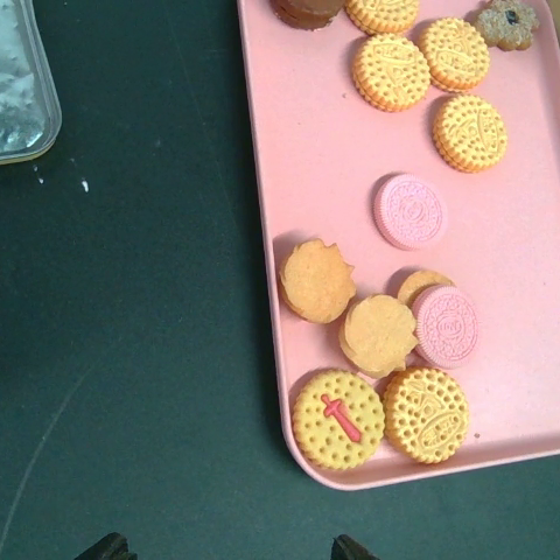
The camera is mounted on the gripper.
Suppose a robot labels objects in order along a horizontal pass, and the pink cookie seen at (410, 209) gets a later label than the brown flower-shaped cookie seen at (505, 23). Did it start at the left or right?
Right
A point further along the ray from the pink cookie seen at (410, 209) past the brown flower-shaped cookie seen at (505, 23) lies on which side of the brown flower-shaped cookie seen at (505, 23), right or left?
Right
